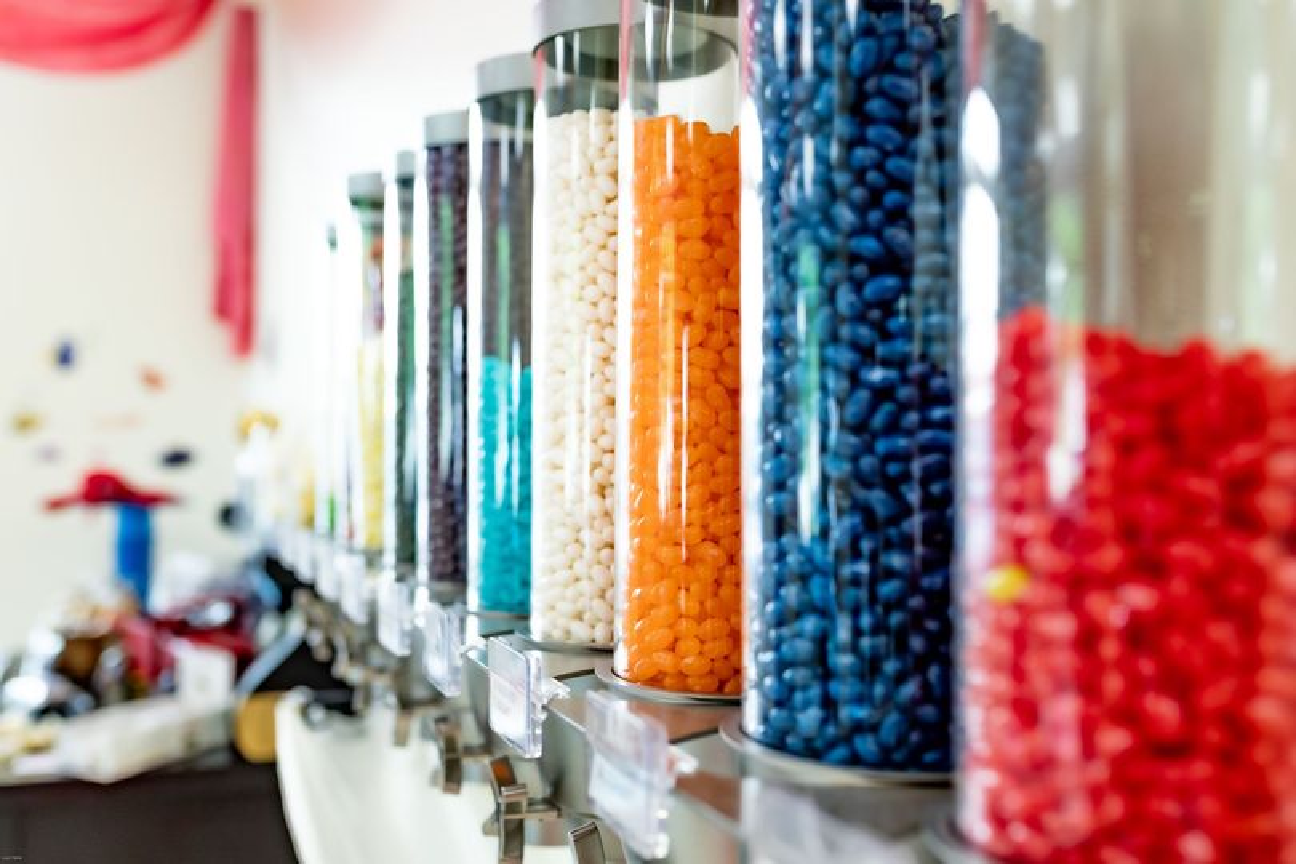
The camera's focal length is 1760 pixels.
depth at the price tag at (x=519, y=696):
1062mm
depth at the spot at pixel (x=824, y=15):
926mm
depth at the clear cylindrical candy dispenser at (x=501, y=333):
1326mm
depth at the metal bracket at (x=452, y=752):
1454mm
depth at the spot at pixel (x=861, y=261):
907mm
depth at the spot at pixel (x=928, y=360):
894mm
